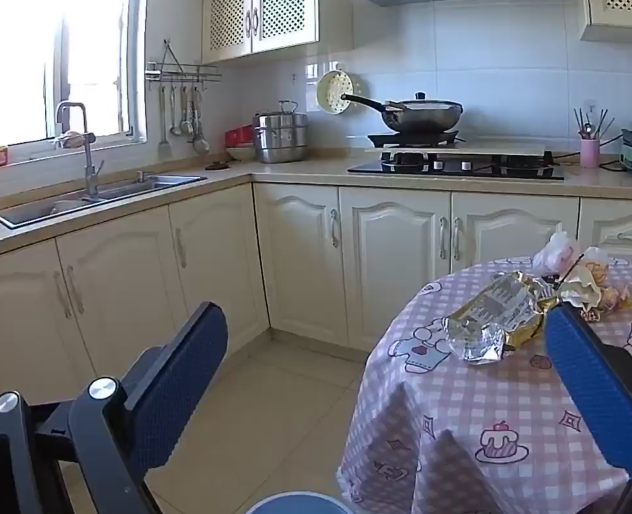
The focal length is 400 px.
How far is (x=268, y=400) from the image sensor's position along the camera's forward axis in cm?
146.6

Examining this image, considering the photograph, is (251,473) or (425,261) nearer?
(251,473)

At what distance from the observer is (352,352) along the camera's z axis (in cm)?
165.0

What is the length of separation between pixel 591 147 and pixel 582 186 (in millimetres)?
434

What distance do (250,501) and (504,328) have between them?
953mm

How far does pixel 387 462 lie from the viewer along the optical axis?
536mm

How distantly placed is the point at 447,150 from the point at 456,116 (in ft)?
0.803

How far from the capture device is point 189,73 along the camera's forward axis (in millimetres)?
1870

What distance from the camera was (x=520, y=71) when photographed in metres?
1.403

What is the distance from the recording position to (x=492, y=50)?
56.49 inches

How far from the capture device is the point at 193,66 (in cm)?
188.8

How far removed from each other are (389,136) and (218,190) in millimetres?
675

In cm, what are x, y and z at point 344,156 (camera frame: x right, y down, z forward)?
(14.0, -50.2, 195.8)

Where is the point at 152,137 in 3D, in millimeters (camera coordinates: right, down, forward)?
(-824, -549, 1789)

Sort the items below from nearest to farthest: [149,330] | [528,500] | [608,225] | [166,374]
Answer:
1. [166,374]
2. [528,500]
3. [608,225]
4. [149,330]

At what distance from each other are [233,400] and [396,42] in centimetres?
172.0

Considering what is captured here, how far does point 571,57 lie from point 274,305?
1701mm

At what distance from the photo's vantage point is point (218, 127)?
83.40 inches

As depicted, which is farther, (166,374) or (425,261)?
(425,261)

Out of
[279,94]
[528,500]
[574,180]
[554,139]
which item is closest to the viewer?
[528,500]

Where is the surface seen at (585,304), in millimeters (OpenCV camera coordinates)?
(382, 83, 479)

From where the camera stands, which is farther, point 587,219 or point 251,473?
point 251,473

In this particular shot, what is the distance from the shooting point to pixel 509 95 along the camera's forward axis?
4.799ft
